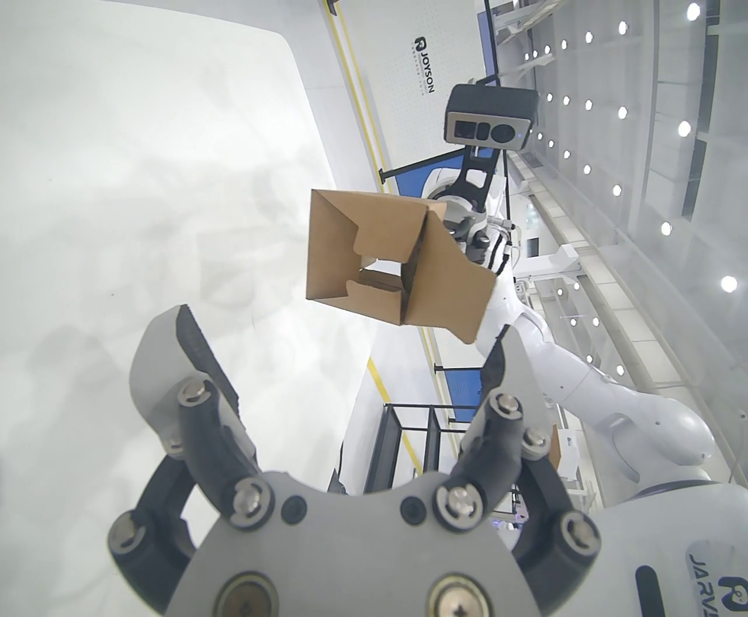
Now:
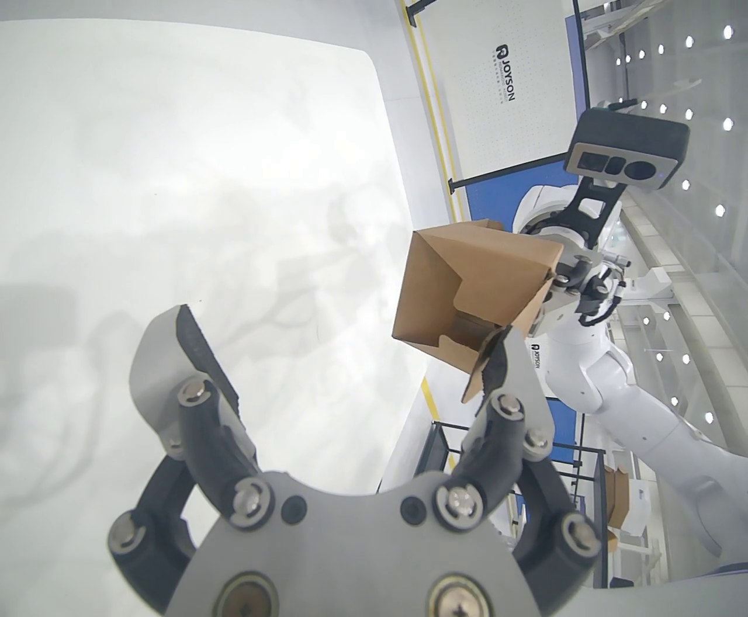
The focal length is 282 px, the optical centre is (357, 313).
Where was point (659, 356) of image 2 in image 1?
[573, 321]
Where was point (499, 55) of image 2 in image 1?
[417, 47]
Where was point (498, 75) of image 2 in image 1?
[417, 67]
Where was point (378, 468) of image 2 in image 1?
[332, 451]
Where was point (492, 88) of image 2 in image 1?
[413, 80]
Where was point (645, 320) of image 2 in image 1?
[559, 291]
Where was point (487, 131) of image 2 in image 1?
[411, 122]
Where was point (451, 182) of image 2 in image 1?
[381, 172]
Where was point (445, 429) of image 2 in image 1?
[397, 409]
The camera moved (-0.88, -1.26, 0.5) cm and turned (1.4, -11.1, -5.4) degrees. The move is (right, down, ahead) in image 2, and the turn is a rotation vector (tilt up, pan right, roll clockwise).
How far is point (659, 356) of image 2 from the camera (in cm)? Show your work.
In image 1: (573, 321)
Lens distortion: too large to triangulate
Estimated depth ~ 427.7 cm
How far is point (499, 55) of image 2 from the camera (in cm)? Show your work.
In image 1: (417, 47)
Lens distortion: too large to triangulate
Estimated depth ~ 206.1 cm
